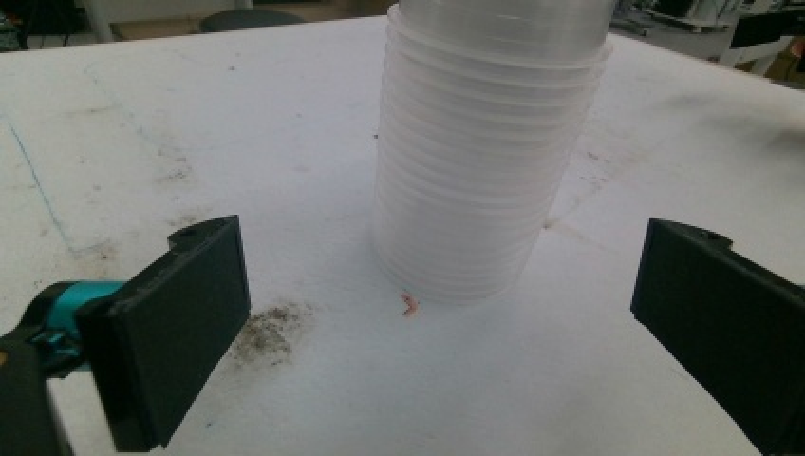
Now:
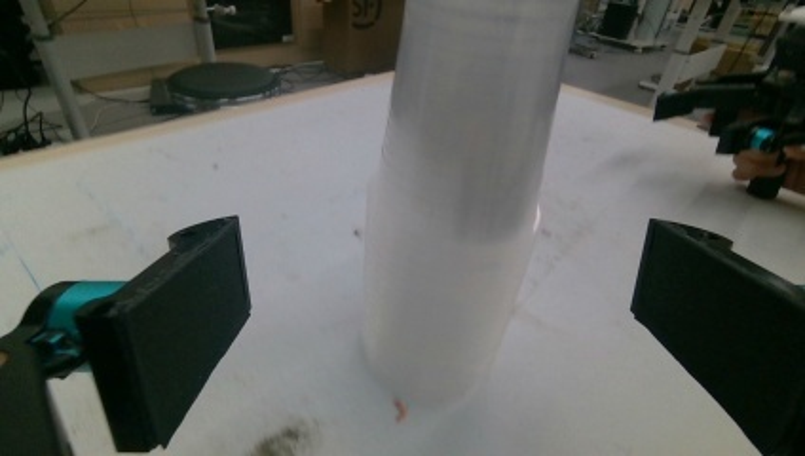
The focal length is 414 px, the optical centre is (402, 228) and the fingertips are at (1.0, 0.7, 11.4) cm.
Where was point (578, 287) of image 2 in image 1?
[627, 209]
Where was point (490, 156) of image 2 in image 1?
out of view
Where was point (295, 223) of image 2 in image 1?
[309, 122]
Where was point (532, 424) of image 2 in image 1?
[565, 333]
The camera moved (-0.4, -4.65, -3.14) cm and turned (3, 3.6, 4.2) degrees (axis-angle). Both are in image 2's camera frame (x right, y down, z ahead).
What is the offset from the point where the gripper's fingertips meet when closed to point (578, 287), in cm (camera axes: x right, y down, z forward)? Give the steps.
Same point in image 1: (627, 209)
Lens distortion: small
Without the rotation = (627, 209) rotated by (-3, -3.6, -4.2) degrees = (593, 216)
Shift in y = 216 − 287 = -71 px
Pixels from centre = 216 − 228 = -12 px
Depth = (focal length × move down − pixels from centre × move ahead) / shift = (414 × (-4.65) − (-12) × (-3.14)) / (-71) = (-1925.1 − 37.68) / (-71) = -1962.78 / (-71) = 27.6 cm
Right of the camera = (x − centre x) × depth / focal length = (578 − 402) × 27.6 / 414 = 11.7 cm
Down from the camera = (y − centre y) × depth / focal length = (287 − 228) × 27.6 / 414 = 3.9 cm
Offset = (right, down, depth) − fingertips = (11.7, 3.9, 27.6) − (1.0, 0.7, 11.4) = (10.7, 3.2, 16.2) cm
Between the fingers? no
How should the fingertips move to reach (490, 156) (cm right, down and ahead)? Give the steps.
Same point in image 1: out of view, so can't triangulate
Depth by eye ≈ 13.1 cm
Right of the camera = (x − centre x) × depth / focal length = (490 − 402) × 13.1 / 414 = 2.8 cm
Down from the camera = (y − centre y) × depth / focal length = (156 − 228) × 13.1 / 414 = -2.3 cm
Offset = (right, down, depth) − fingertips = (2.8, -2.3, 13.1) − (1.0, 0.7, 11.4) = (1.8, -3.0, 1.7) cm
Between the fingers? no
